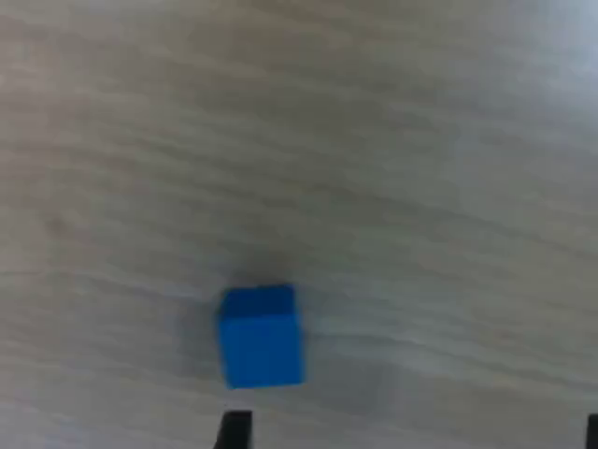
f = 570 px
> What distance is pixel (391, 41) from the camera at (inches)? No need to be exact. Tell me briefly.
Pixel (391, 41) lies at roughly 7 in from the camera.
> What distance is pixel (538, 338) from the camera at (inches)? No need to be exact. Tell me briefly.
Pixel (538, 338) lies at roughly 8 in from the camera.
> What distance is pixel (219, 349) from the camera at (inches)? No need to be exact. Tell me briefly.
Pixel (219, 349) lies at roughly 8 in from the camera.
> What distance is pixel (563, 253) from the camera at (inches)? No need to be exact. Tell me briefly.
Pixel (563, 253) lies at roughly 8 in from the camera.
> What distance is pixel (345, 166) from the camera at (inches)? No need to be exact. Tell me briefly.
Pixel (345, 166) lies at roughly 8 in from the camera.
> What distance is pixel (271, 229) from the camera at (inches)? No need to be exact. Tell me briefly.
Pixel (271, 229) lies at roughly 8 in from the camera.
